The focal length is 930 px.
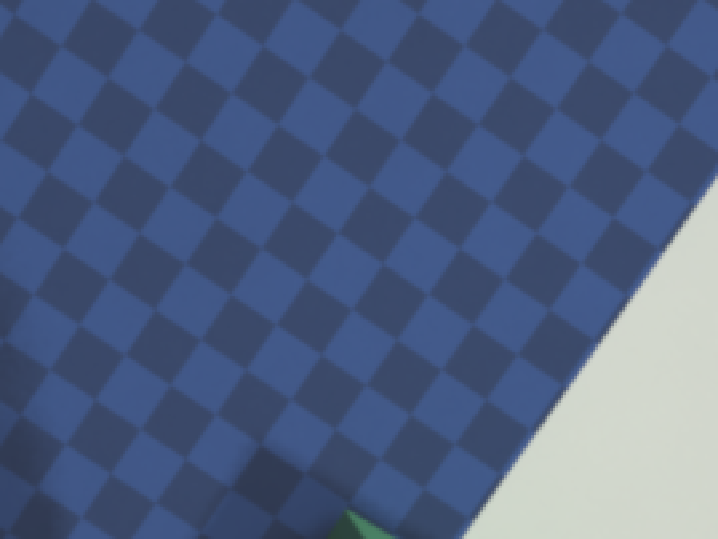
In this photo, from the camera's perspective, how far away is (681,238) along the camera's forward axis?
0.619 feet

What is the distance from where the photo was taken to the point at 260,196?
17.4 cm

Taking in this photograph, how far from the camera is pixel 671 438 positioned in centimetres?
18.8

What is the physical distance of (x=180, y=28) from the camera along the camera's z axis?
17.1cm

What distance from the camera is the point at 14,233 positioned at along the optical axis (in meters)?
0.165

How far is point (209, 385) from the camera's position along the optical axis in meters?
0.172
